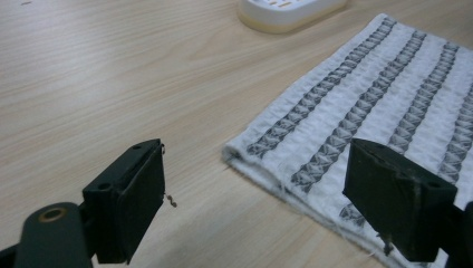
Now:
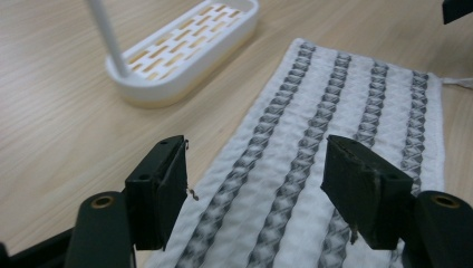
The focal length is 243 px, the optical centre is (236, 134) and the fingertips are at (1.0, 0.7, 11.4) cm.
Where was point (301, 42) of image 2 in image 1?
[385, 16]
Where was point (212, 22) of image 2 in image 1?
out of view
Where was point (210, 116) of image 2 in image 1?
[308, 47]
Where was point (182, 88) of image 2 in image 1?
[291, 22]
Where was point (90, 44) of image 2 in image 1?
out of view
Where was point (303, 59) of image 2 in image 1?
[386, 27]
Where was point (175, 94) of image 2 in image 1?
[286, 24]
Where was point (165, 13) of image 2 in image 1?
out of view
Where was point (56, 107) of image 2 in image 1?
[195, 16]
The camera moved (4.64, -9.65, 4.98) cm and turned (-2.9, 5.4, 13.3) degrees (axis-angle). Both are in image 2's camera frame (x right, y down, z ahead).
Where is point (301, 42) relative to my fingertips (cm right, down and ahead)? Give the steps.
Same point in image 1: (385, 16)
Lens distortion: small
Without the rotation = (385, 16) rotated by (2.9, -5.4, -13.3) degrees = (328, -22)
Disparity in y = -22 − 42 = -64 px
Pixels from centre = -22 − 134 = -156 px
Depth = (focal length × move down − pixels from centre × move ahead) / disparity = (243 × (-9.65) − (-156) × 4.98) / (-64) = (-2344.95 − (-776.88)) / (-64) = -1568.07 / (-64) = 24.5 cm
Right of the camera = (x − centre x) × depth / focal length = (301 − 236) × 24.5 / 243 = 6.6 cm
Down from the camera = (y − centre y) × depth / focal length = (42 − 134) × 24.5 / 243 = -9.3 cm
From the fingertips = (right, down, depth) − fingertips = (6.6, -9.3, 24.5) − (1.0, 0.7, 11.4) = (5.6, -10.0, 13.1) cm
Between the fingers? no
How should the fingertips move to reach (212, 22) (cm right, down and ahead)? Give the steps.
Same point in image 1: out of view, so can't triangulate
Estimated depth ≈ 24.2 cm
Right of the camera = (x − centre x) × depth / focal length = (212 − 236) × 24.2 / 243 = -2.4 cm
Down from the camera = (y − centre y) × depth / focal length = (22 − 134) × 24.2 / 243 = -11.2 cm
From the fingertips = (right, down, depth) − fingertips = (-2.4, -11.2, 24.2) − (1.0, 0.7, 11.4) = (-3.4, -11.9, 12.8) cm
Between the fingers? no
